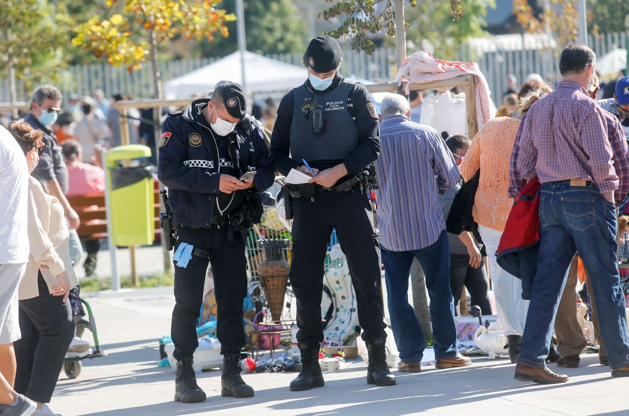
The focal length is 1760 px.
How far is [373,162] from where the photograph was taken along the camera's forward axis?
11867 mm

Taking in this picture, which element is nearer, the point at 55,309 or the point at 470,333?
the point at 55,309

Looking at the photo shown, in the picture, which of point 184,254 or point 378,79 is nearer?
point 184,254

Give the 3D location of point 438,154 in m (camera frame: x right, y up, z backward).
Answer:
(0.87, 0.38, -12.37)

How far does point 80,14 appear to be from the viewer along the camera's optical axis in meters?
70.7

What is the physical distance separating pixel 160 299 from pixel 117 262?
681 cm

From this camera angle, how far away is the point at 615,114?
45.4 feet

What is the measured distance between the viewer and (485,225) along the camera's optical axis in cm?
1277

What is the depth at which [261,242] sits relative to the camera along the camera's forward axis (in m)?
14.6

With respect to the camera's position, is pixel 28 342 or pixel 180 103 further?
pixel 180 103

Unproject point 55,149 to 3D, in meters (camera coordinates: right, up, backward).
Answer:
(-2.37, 0.53, -16.09)

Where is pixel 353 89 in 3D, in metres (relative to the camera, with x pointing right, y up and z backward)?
(0.26, 0.79, -11.66)

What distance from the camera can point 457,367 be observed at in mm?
12672

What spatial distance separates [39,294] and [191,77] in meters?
27.0

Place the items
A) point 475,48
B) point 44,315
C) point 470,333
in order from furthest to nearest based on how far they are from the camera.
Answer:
point 475,48
point 470,333
point 44,315

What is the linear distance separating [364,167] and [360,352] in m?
2.26

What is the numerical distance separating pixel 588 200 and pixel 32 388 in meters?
3.60

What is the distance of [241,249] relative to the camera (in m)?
11.8

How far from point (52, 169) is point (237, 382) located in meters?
4.77

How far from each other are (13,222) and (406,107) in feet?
13.2

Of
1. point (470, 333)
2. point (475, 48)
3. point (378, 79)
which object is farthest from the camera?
point (475, 48)

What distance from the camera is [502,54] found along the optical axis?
43.5 meters

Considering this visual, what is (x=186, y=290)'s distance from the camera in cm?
1142
